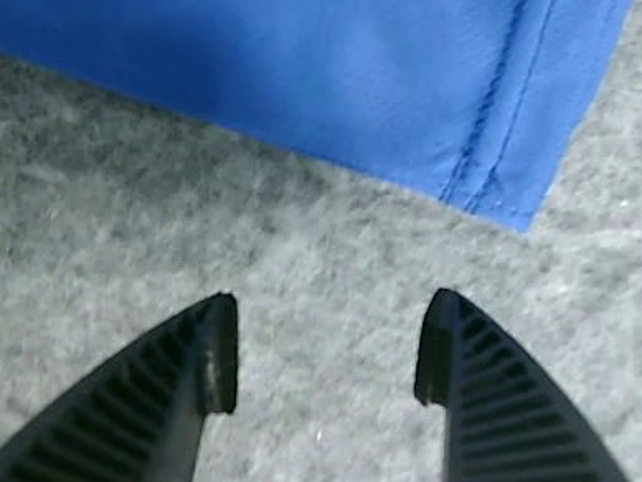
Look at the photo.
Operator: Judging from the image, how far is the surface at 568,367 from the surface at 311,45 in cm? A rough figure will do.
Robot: 9
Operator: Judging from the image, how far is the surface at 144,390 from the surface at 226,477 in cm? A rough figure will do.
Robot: 7
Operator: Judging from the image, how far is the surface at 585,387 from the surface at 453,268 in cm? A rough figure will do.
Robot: 4
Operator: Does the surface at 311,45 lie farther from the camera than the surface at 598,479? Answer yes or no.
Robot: Yes
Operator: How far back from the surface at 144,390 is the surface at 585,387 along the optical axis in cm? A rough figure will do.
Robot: 6
